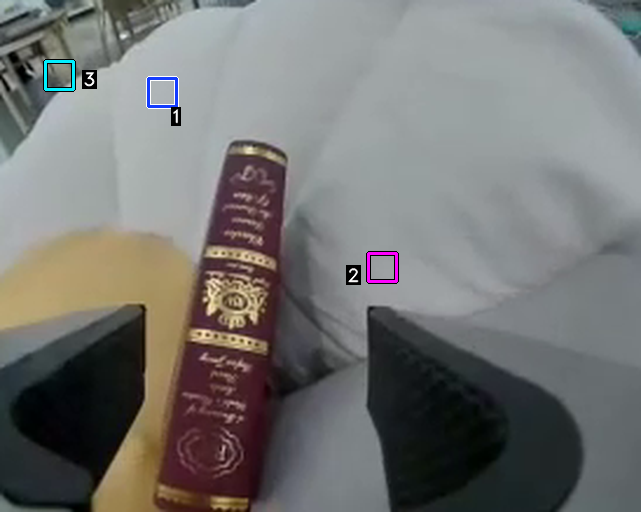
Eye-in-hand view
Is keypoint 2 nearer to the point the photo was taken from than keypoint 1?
Yes
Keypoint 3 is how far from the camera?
~1629 mm
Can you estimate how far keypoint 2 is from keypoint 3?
~2411 mm
